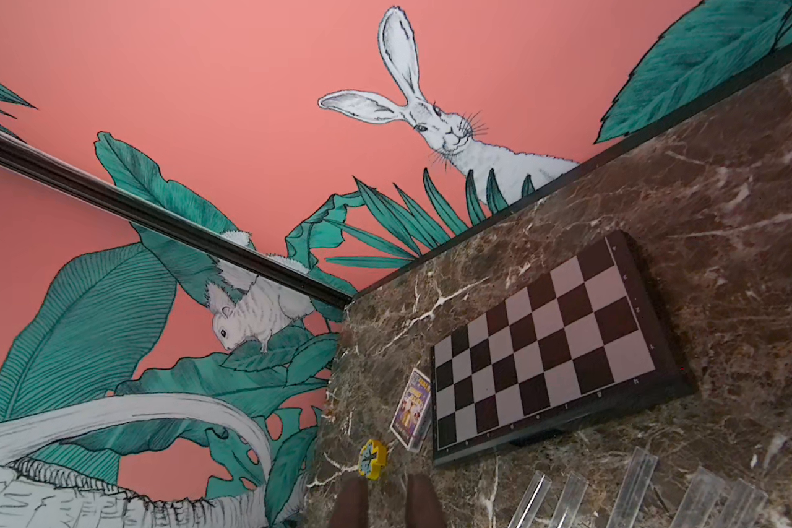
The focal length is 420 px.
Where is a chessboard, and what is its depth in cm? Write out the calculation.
Position in the image: (563, 360)
Endpoints: (508, 298), (564, 430)
Apparent size = √((564 - 508)² + (430 - 298)²) = 143 px
Actual size ≈ 14.3 cm
Depth = focal length × actual size / apparent size = 420 × 14.3 / 143 = 42.0 cm
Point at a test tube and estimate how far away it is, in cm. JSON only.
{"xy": [538, 486], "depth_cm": 39.0}
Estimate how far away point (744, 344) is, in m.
0.301
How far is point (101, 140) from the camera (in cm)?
69.6
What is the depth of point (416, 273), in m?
0.732
